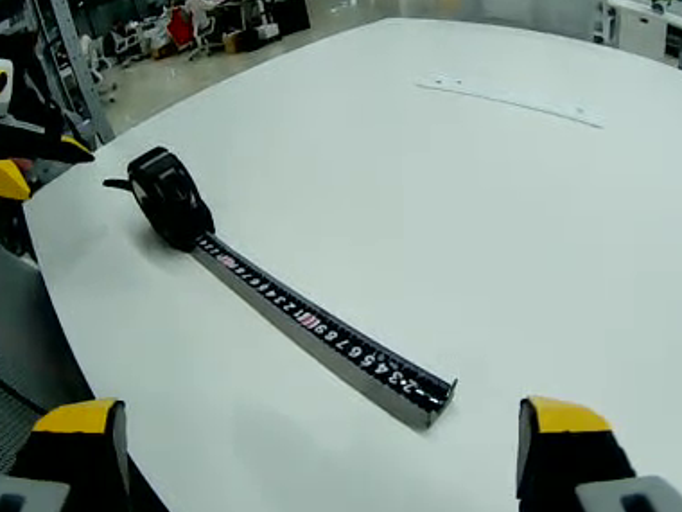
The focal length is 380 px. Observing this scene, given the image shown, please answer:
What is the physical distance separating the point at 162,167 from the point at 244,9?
186.58 inches

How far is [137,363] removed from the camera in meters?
0.244

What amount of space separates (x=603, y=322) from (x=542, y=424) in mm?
175

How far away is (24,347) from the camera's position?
220 millimetres

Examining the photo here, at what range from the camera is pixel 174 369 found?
0.239m

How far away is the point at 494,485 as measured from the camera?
16.0 centimetres

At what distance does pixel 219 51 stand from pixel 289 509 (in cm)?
510.8

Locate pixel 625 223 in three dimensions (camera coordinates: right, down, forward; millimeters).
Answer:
(260, -23, 274)

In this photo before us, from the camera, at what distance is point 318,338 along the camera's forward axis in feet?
0.759

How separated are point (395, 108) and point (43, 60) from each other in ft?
4.838

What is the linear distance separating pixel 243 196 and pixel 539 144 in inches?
13.38

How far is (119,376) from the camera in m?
0.236

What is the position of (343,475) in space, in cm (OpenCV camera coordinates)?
(0.2, 11.7, 17.9)

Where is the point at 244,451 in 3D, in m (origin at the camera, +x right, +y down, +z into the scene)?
(-0.054, 0.114, 0.193)

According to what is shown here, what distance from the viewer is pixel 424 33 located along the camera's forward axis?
0.846 m

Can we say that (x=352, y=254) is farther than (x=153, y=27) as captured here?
No

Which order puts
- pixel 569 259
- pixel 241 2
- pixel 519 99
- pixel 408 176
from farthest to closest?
pixel 241 2
pixel 519 99
pixel 408 176
pixel 569 259

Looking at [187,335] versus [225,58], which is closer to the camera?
[187,335]

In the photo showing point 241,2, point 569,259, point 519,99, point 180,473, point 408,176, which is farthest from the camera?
point 241,2

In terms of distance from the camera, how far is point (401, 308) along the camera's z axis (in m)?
0.256

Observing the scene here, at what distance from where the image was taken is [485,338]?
227 mm

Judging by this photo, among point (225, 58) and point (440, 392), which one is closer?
point (440, 392)

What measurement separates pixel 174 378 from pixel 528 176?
0.358 metres
